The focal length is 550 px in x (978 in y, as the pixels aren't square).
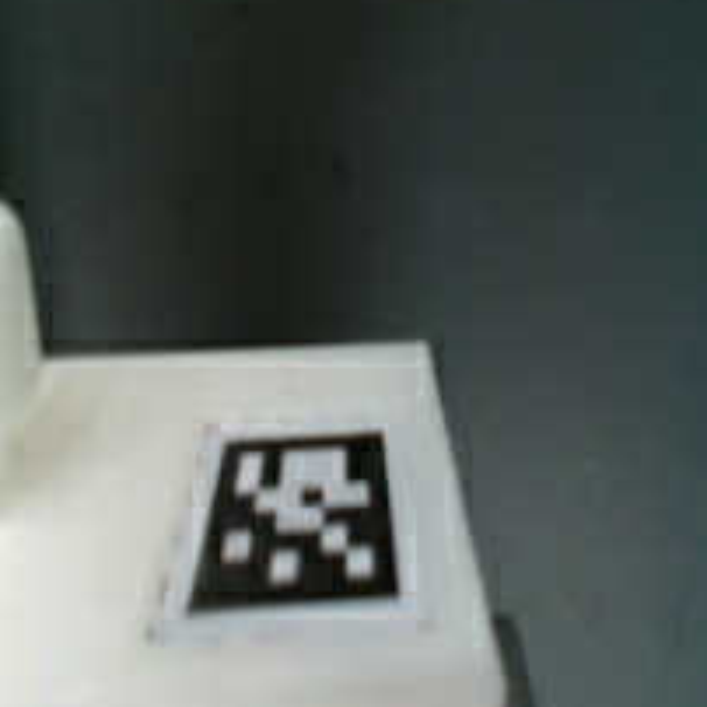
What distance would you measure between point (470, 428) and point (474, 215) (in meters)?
0.03

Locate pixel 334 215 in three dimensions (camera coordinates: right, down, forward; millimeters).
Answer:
(-5, -19, 136)

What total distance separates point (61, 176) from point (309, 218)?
0.197ft

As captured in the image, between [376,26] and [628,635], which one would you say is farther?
[628,635]

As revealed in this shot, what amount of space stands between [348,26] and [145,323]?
6.6cm

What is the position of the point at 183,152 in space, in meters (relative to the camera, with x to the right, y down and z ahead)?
(-0.041, -0.027, 0.134)

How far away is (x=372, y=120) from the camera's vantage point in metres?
0.13

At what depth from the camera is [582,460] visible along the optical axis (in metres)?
0.15

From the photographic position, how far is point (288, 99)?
0.13 m

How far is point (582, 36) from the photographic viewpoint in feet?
0.42

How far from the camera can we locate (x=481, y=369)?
14.3cm

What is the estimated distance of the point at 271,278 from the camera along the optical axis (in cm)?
13.9

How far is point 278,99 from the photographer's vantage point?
13.1 centimetres

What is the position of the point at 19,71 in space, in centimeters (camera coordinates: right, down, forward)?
(-7.8, -3.7, 13.1)

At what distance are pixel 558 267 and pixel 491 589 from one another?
0.05 m

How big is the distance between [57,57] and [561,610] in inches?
6.02

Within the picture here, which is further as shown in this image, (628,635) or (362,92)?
(628,635)

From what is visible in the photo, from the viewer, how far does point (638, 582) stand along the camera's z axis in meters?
0.15

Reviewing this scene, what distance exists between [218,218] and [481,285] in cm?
6.6

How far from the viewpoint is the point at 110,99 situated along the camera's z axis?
13.2cm
